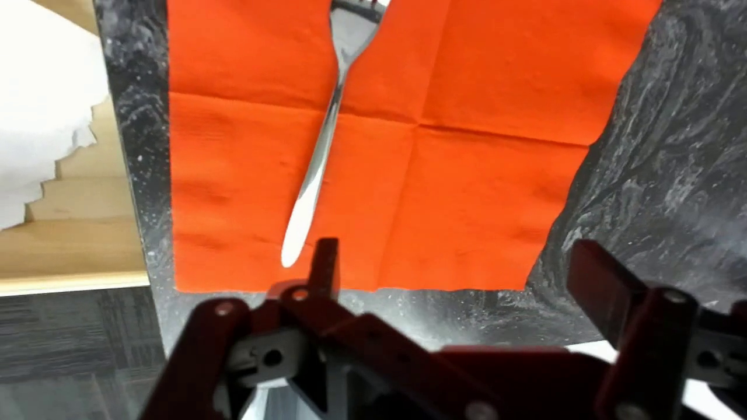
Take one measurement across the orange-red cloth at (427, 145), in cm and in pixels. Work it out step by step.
Physical size ≈ 25.0 cm
Endpoints: (170, 145), (587, 145)
Apparent size = 587 − 170 = 417 px
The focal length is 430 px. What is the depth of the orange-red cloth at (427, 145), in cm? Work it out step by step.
Distance from the camera = focal length × physical size ÷ apparent size = 430 × 25.0 ÷ 417 = 25.8 cm
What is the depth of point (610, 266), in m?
0.14
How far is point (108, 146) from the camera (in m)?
0.35
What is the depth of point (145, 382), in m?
1.50
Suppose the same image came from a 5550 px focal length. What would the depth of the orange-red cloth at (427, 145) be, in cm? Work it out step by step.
Distance from the camera = focal length × physical size ÷ apparent size = 5550 × 25.0 ÷ 417 = 332.7 cm
